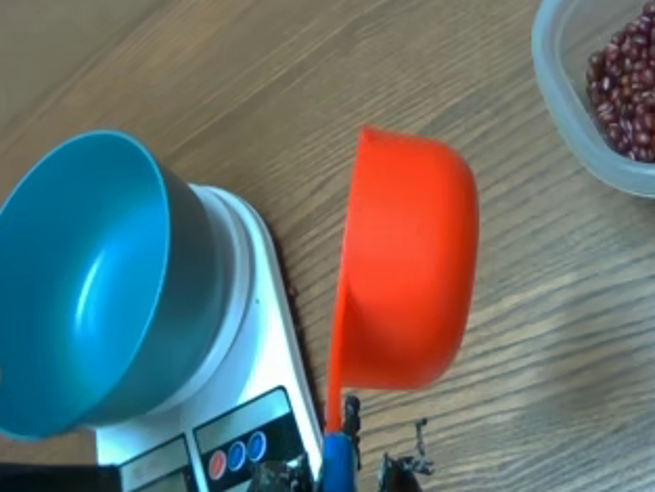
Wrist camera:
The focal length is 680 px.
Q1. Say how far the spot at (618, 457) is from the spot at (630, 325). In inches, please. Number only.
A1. 2.2

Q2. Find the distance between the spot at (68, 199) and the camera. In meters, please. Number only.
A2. 0.423

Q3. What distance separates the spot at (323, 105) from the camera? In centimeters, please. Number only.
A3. 44.0

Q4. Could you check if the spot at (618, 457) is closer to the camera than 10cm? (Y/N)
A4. N.

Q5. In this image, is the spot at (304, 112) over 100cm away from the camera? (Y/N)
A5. N.

